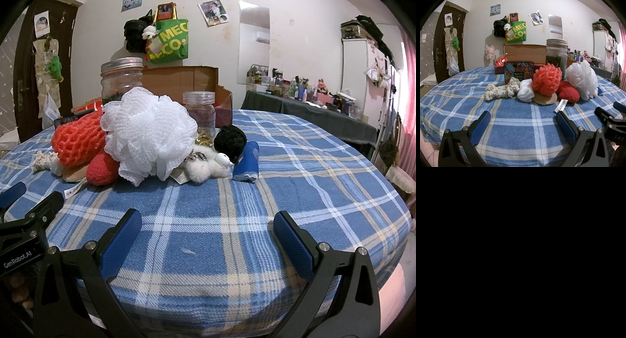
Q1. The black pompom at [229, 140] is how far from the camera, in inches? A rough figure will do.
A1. Its depth is about 7 inches.

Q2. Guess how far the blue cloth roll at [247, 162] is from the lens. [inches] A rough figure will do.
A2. 6 inches or so.

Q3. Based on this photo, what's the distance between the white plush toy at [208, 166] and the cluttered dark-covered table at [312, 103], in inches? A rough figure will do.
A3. Approximately 46 inches.

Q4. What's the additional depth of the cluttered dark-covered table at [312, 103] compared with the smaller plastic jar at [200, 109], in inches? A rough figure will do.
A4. Close to 29 inches.

